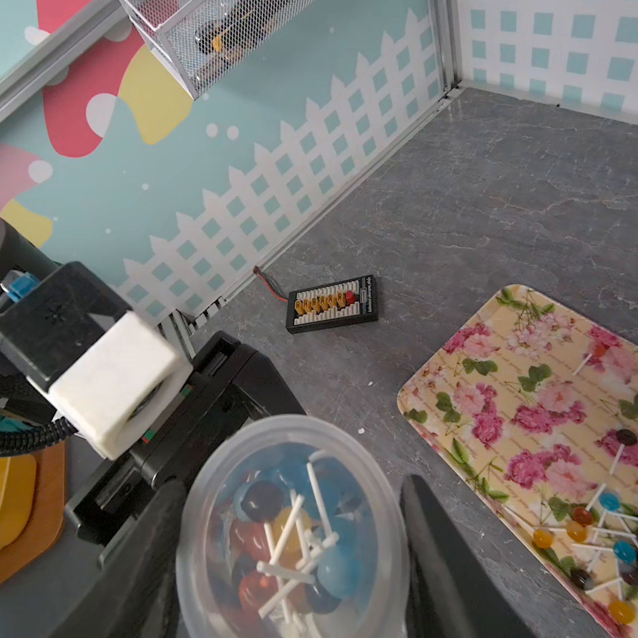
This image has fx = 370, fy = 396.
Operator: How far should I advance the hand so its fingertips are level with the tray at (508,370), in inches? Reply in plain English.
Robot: The approach-axis offset between the TCP and the tray at (508,370) is 11.3 in.
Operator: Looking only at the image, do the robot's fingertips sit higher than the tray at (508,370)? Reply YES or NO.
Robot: NO.
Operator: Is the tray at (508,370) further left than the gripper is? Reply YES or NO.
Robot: NO
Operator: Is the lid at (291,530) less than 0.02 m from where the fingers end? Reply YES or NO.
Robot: YES
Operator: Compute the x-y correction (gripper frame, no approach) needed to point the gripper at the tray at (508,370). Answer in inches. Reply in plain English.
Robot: To center the tray at (508,370) on the tool axis, the gripper moves 10.0 in right and 6.6 in down.
